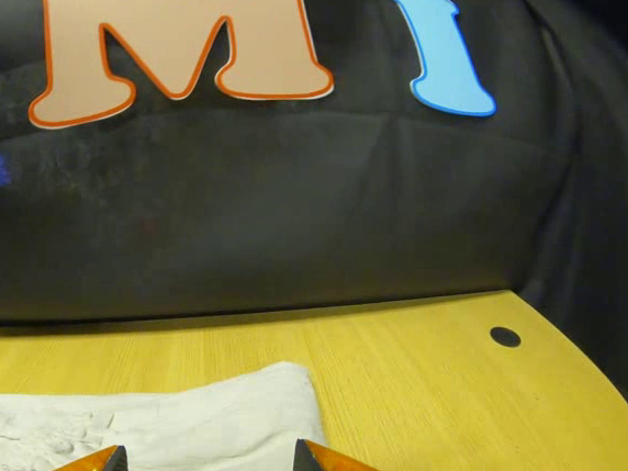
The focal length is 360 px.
Farther one, the trousers located at [160, 460] or the surface at [348, 65]?
surface at [348, 65]
Camera distance of the surface at [501, 349]? Answer in inches. Number only.
18.8
Estimate depth: the surface at [350, 406]. Answer in inches. Number only.
13.7
The trousers located at [160, 460] to the surface at [309, 102], how far? Answer in inches. Number only.
17.4
What's the z-distance of the surface at [254, 250] from the camera? Answer in inches. Number only.
17.0
